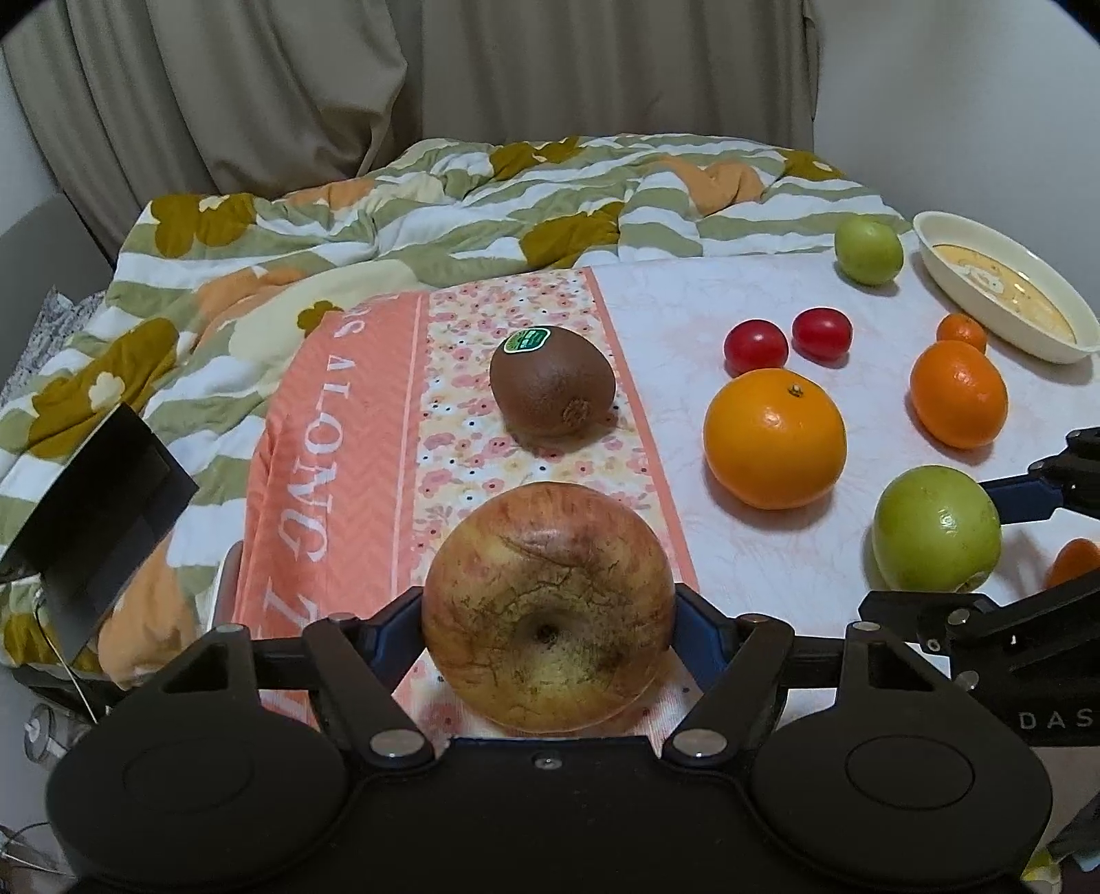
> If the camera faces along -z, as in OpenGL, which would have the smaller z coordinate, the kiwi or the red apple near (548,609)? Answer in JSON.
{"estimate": "the kiwi"}
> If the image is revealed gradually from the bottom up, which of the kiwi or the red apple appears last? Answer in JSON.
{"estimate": "the kiwi"}
